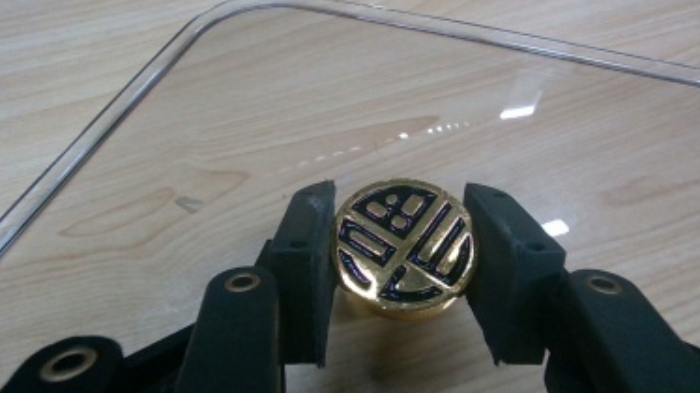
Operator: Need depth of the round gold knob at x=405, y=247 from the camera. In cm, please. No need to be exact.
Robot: 8 centimetres
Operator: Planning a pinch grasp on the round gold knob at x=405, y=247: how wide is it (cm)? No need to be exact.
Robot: 3 centimetres
